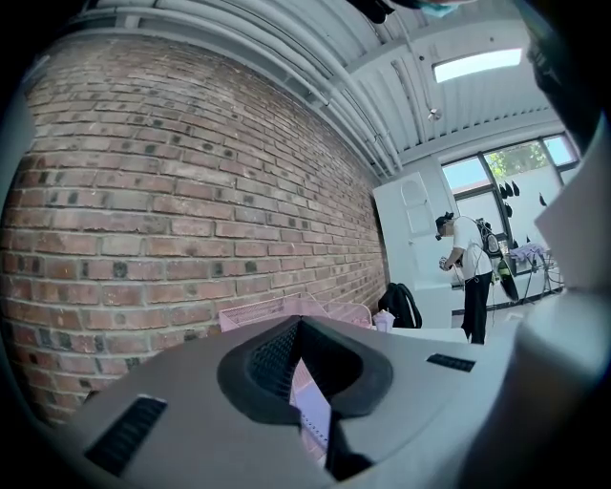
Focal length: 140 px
The spot at pixel (366, 277) appears at a camera distance of 107.8 centimetres.
Along the camera's viewing axis, the spot at pixel (182, 207) is 32.4 centimetres out.
The camera's distance to the spot at pixel (386, 241) comes out to 144.3 centimetres.
The distance from the camera to the spot at pixel (222, 232) is 39.9 centimetres.
Looking through the camera, the spot at pixel (330, 262) is about 76.6 centimetres away.
The camera's distance to the spot at pixel (382, 173) is greater than its distance to the spot at pixel (177, 228) by 204.4 centimetres.
A straight line from the spot at pixel (222, 232) to the spot at pixel (182, 207) would be 13.6 centimetres long.
